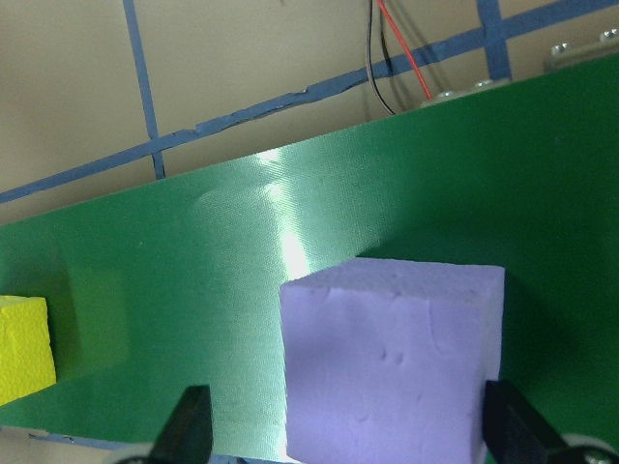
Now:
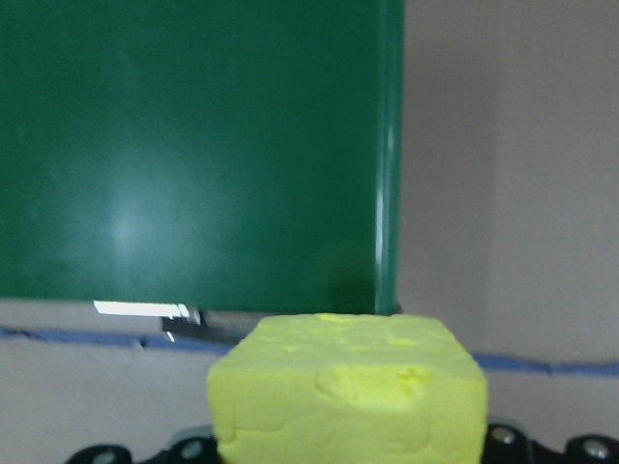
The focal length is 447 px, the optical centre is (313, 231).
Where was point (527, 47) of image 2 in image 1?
out of view
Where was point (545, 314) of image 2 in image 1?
out of view
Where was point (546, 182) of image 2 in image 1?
out of view
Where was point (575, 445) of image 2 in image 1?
on the gripper
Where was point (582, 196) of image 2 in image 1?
out of view
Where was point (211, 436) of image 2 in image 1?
on the gripper
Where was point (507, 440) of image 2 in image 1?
on the gripper
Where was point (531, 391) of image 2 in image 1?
out of view
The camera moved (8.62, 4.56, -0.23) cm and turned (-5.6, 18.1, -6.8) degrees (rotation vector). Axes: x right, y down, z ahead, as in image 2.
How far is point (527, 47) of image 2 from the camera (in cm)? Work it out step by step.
Same point in image 1: out of view, so can't triangulate
Estimated depth ≈ 21.6 cm
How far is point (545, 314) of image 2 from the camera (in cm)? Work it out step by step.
Same point in image 1: out of view, so can't triangulate
Estimated depth ≈ 23.6 cm
